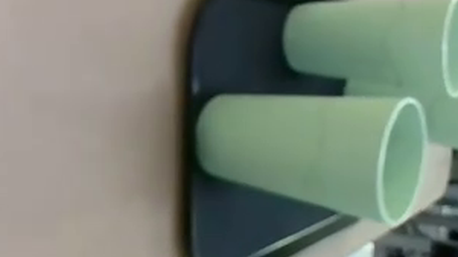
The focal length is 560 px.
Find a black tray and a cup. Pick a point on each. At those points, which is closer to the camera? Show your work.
Black tray: at (244, 230), depth ≈ 48.9 cm
Cup: at (341, 154), depth ≈ 35.1 cm
Compare the depths: 35.1 < 48.9
Closer: cup
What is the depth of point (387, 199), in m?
0.40
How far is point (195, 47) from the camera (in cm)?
40.2
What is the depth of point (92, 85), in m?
0.33
